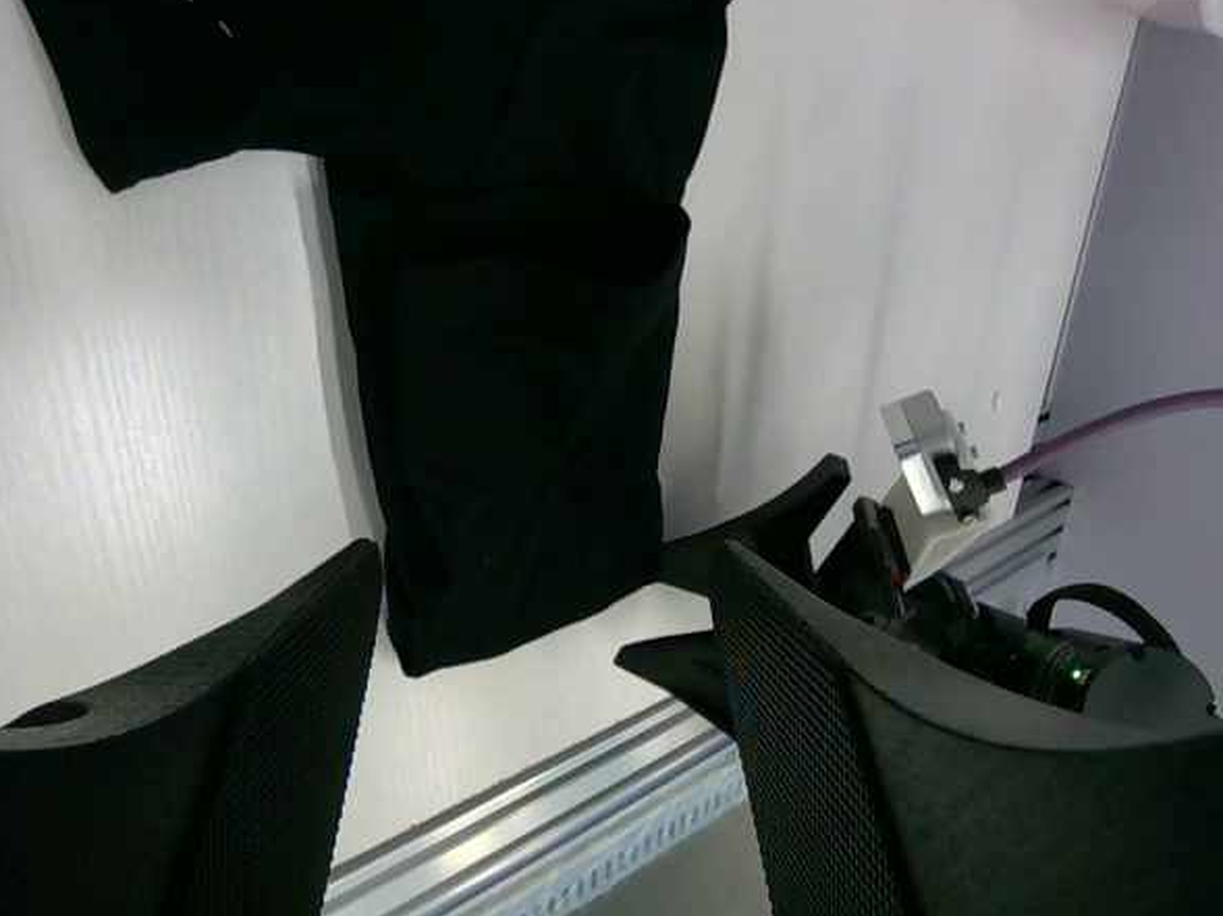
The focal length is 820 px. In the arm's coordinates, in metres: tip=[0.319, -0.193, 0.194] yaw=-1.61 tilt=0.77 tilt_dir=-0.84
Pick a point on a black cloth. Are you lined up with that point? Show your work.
Black cloth: at (501, 109)
Spot straight below the gripper: (253, 356)
Offset right in the image ≈ 0.092 m
Offset up in the image ≈ 0.083 m
Image right, in the arm's axes = (cos(yaw), sin(yaw)) = (cos(-1.61), sin(-1.61)) = (-0.039, -0.999)
Image up, in the arm's axes = (-sin(yaw), cos(yaw)) = (0.999, -0.039)
Move = offset right × image right + offset up × image up = 0.092 × (-0.039, -0.999) + 0.083 × (0.999, -0.039) = (0.079, -0.095) m
Goal = tip + move = (0.319, -0.193) + (0.079, -0.095) = (0.398, -0.288) m
Length of the move = √(0.079² + (-0.095)²) = 0.124 m
Lined up (within 0.02 m)? 0.124 ≥ 0.02, so no
